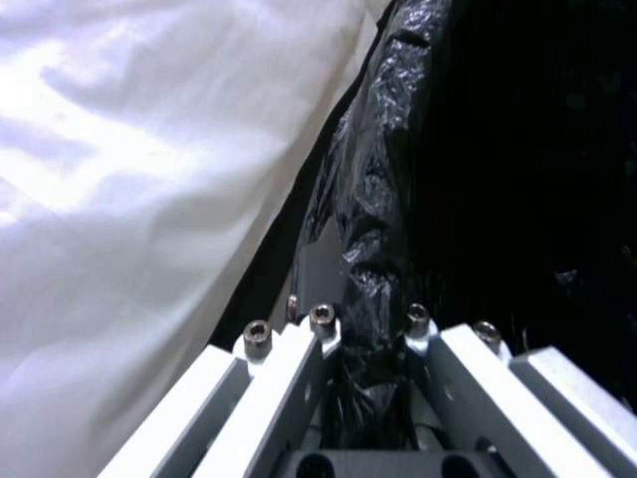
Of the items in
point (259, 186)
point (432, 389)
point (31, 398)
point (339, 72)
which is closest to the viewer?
point (432, 389)

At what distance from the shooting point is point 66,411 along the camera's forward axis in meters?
0.194

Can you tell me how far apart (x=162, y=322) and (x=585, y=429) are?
0.247 meters

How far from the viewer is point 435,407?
90 mm

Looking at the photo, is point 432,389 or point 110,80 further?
point 110,80

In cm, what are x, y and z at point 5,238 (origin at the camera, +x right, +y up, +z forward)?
(-17.7, 0.0, 17.9)

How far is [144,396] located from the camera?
236 mm

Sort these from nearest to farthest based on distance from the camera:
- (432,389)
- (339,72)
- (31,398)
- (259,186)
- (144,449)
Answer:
1. (144,449)
2. (432,389)
3. (31,398)
4. (259,186)
5. (339,72)

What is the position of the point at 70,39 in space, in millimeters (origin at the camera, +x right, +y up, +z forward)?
(-158, 94, 201)

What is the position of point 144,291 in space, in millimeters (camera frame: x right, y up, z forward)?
(-125, -28, 228)

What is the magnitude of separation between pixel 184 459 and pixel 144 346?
7.68 inches

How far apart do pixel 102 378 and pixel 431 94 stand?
0.751 ft

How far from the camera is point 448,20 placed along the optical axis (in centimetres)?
11.7

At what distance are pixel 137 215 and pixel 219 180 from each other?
0.072m

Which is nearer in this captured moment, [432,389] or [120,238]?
[432,389]

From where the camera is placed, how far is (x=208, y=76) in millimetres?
264

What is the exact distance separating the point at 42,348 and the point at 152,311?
0.063m

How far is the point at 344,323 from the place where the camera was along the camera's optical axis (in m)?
0.097

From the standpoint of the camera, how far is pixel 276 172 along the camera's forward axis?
34.9 centimetres

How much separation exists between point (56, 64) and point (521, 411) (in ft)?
0.869

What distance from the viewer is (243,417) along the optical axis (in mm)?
66

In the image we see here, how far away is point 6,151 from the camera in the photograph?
0.182 meters

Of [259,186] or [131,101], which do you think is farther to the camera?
[259,186]
